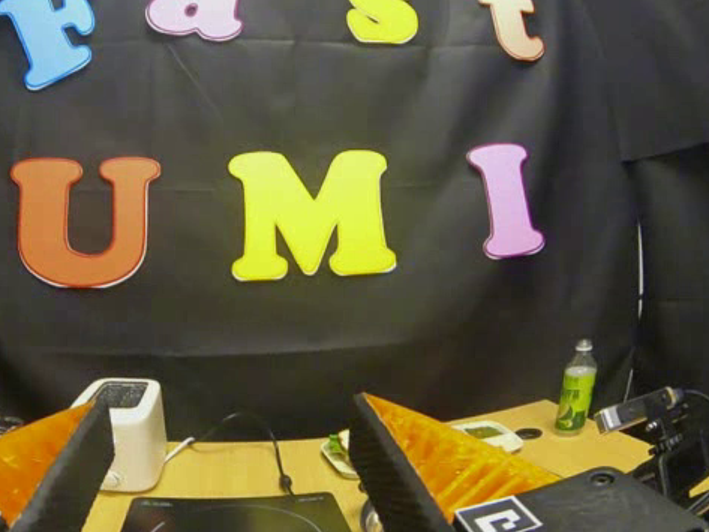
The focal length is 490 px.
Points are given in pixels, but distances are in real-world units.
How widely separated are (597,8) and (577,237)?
0.776 m

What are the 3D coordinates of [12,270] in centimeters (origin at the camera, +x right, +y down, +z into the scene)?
(-61.9, 3.2, 72.1)

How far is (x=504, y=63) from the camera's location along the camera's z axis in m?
1.048

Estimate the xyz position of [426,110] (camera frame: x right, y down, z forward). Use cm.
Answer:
(16.9, -37.4, 98.7)

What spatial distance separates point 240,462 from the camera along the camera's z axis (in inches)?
28.25

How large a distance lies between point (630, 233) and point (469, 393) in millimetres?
607

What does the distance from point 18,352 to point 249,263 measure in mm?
492

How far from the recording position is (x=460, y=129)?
100.4 centimetres

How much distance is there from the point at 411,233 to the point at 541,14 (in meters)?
0.825

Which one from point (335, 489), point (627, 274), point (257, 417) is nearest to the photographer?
point (335, 489)

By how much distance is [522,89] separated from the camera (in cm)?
106.3

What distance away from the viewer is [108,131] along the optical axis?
2.595 ft

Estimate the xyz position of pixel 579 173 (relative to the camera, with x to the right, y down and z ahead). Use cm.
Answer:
(56.7, -23.1, 107.7)

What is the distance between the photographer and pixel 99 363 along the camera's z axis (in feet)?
2.577

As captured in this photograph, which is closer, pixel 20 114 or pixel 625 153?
pixel 20 114

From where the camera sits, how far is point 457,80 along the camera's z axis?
1.002m

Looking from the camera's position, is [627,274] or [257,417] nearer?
[257,417]

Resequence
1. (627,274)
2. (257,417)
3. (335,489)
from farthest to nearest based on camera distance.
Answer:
(627,274) → (257,417) → (335,489)

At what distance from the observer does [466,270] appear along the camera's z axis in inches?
38.44

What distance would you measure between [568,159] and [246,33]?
82.5 cm

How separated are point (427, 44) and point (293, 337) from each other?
2.587 ft

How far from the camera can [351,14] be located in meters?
0.932
